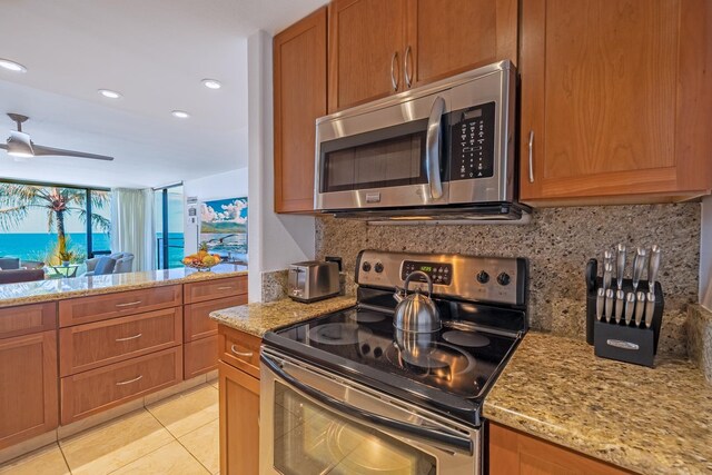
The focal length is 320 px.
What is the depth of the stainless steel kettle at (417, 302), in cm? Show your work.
Edge pixels: (417, 270), (417, 334)
True span across the line of sight ≈ 23.6 cm
Apparent span = 334 - 270 = 64 px
Depth = focal length · true span / apparent span = 320 · 23.6 / 64 = 118.0 cm
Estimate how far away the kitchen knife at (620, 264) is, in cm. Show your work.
Edge pixels: (621, 243), (620, 290)
True span across the line of sight ≈ 13.3 cm
Apparent span = √((621 - 620)² + (290 - 243)²) = 47 px
Depth = focal length · true span / apparent span = 320 · 13.3 / 47 = 90.6 cm
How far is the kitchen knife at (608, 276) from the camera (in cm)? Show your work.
Edge pixels: (608, 262), (606, 289)
True span across the line of sight ≈ 7.5 cm
Apparent span = √((608 - 606)² + (289 - 262)²) = 27 px
Depth = focal length · true span / apparent span = 320 · 7.5 / 27 = 88.9 cm
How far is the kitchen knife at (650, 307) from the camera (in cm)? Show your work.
Edge pixels: (651, 291), (648, 327)
True span across the line of sight ≈ 9.6 cm
Apparent span = √((651 - 648)² + (327 - 291)²) = 36 px
Depth = focal length · true span / apparent span = 320 · 9.6 / 36 = 85.3 cm
